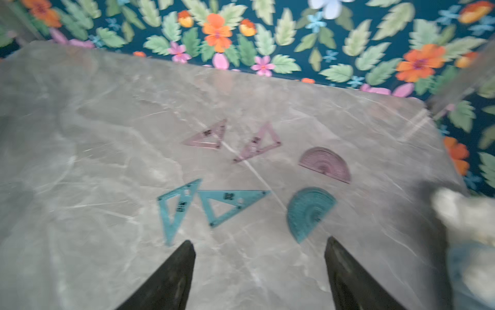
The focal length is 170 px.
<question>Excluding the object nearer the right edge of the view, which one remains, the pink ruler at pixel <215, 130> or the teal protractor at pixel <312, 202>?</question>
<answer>The pink ruler.</answer>
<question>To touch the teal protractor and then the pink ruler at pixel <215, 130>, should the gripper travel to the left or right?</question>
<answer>Left.</answer>
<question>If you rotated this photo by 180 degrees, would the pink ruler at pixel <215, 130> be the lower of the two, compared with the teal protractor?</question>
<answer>Yes.</answer>
